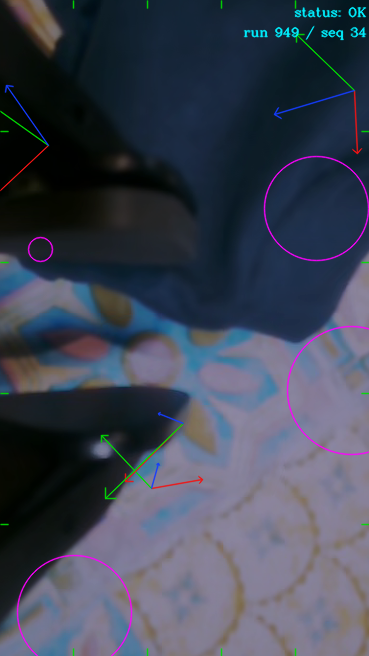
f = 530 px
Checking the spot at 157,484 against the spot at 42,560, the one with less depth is the spot at 42,560.
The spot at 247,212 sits 5.7 inches from the camera.
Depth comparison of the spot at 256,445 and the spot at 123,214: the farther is the spot at 256,445.
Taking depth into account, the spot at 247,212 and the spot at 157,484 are 3.1 inches apart.
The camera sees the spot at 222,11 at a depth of 6.3 inches.
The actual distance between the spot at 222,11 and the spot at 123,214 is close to 4.4 inches.
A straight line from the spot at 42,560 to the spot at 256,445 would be 3.9 inches long.
